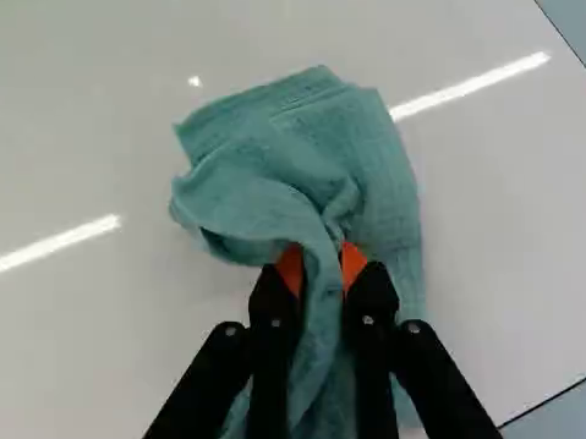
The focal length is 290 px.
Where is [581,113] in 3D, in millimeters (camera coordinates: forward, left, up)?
(210, -235, 86)

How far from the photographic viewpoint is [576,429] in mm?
799

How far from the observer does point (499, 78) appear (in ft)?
0.730

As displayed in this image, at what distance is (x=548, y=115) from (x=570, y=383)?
0.646ft

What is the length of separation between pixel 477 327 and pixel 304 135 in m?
0.173

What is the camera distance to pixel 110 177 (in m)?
0.240

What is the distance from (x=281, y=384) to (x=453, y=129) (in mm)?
217

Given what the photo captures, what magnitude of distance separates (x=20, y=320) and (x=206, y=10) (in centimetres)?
29.0

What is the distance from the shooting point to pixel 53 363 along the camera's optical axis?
0.217 metres

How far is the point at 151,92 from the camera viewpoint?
0.828 feet

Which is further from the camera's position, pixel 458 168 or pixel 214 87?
pixel 214 87

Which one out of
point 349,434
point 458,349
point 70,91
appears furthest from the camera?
point 70,91

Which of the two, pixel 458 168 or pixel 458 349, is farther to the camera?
pixel 458 168

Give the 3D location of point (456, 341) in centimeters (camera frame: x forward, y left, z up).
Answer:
(19.1, -11.0, -8.2)

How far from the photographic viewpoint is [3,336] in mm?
225

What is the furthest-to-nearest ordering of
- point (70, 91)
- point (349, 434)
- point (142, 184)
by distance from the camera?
point (70, 91)
point (142, 184)
point (349, 434)

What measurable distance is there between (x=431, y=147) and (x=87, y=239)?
0.889ft

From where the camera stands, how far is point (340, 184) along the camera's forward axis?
162 millimetres

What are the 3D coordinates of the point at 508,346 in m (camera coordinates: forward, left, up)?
(0.187, -0.145, -0.086)

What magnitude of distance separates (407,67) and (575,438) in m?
1.209

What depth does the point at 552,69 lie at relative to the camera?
8.64 inches

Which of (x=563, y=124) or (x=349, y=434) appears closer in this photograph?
(x=349, y=434)

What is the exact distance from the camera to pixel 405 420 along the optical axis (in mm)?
186
